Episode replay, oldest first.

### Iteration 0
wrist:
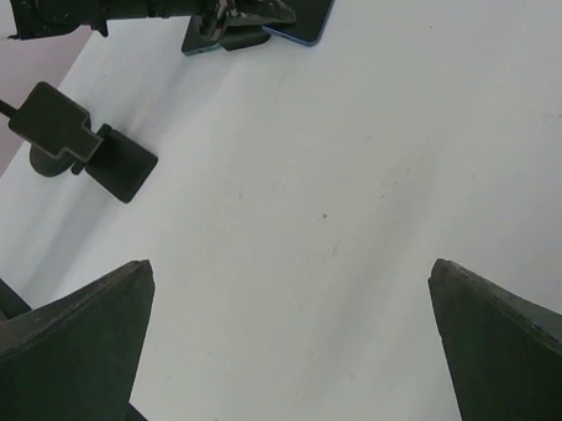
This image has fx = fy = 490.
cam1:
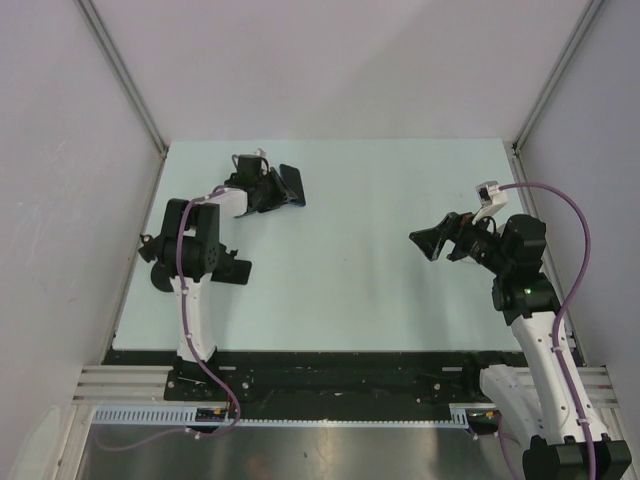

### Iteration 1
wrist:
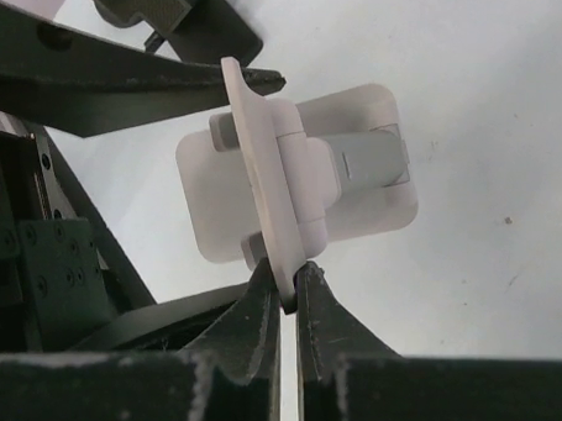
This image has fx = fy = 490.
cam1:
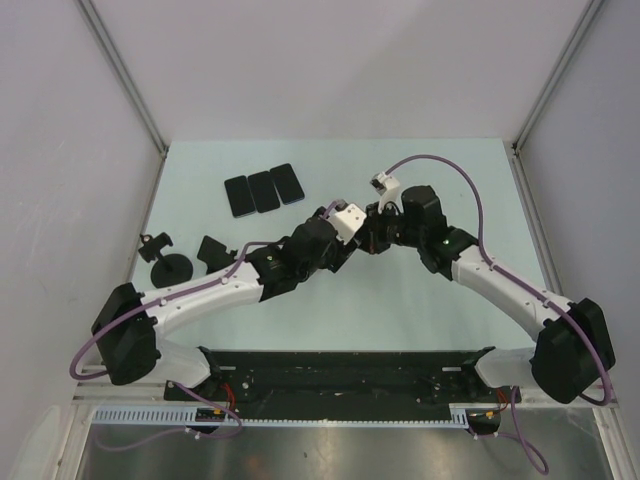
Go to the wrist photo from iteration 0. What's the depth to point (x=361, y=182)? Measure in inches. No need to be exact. ~18 inches.

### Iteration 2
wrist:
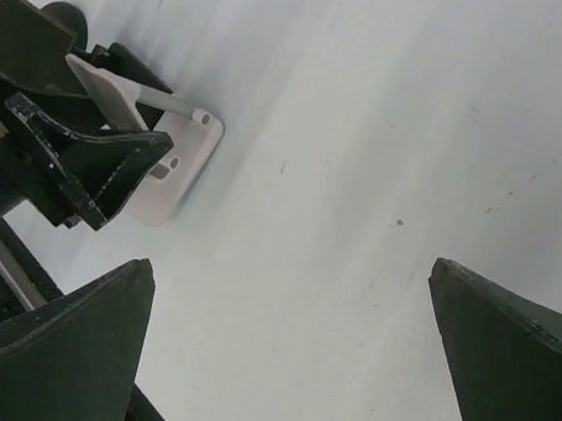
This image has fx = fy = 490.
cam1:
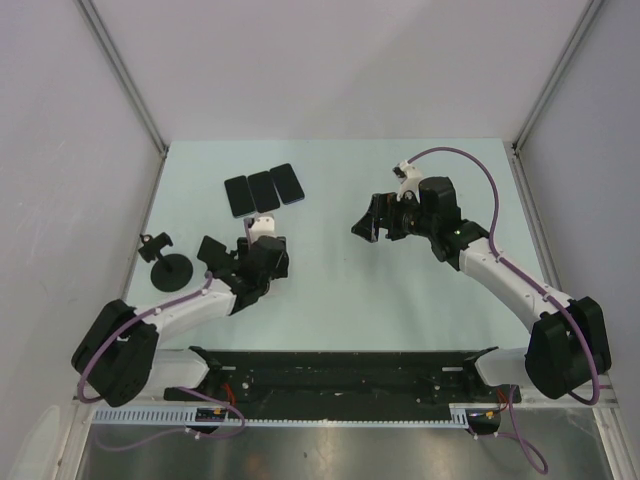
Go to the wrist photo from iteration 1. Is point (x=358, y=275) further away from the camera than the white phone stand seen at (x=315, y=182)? Yep.
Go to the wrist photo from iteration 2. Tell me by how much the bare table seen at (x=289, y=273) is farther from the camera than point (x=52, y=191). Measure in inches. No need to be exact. ~2 inches.
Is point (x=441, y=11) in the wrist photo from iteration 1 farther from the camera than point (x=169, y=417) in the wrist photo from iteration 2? Nope.
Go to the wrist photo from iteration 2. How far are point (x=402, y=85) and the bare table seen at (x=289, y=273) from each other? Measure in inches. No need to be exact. ~6 inches.
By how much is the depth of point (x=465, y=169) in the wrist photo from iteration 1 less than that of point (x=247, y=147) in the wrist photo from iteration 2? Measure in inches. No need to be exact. 4 inches.
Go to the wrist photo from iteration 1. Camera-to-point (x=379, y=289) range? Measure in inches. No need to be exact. ~13 inches.
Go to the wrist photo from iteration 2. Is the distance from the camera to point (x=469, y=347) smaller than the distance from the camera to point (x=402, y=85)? Yep.
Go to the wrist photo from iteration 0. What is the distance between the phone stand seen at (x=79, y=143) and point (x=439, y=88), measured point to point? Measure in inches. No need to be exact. ~16 inches.
